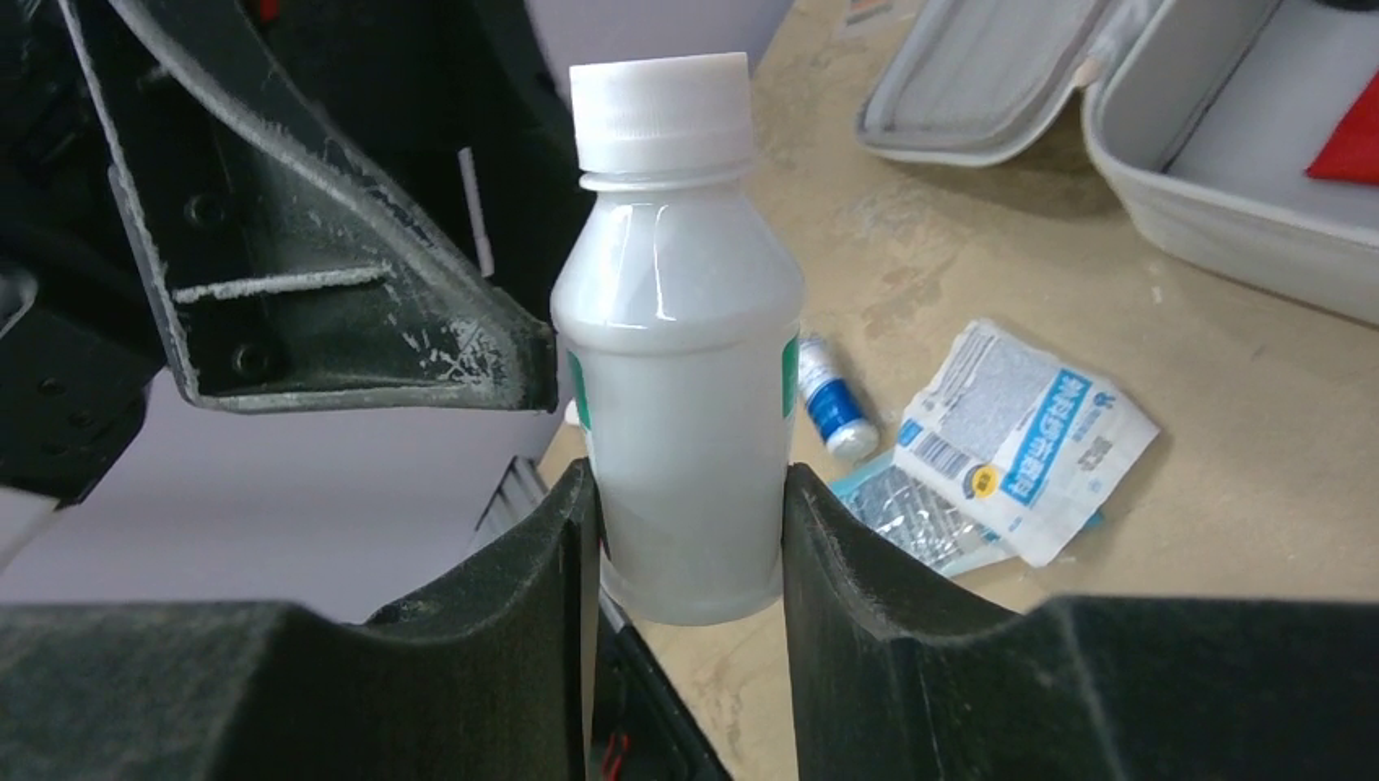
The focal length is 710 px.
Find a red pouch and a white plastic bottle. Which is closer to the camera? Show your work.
Red pouch: at (1342, 153), depth ≈ 29.5 cm
White plastic bottle: at (677, 296), depth ≈ 10.8 cm
Comparison: 10.8 < 29.5
Closer: white plastic bottle
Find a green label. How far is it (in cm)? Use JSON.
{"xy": [576, 370], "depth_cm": 12.2}
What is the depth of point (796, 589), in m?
0.111
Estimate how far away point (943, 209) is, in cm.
45.6
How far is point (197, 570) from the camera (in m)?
0.635
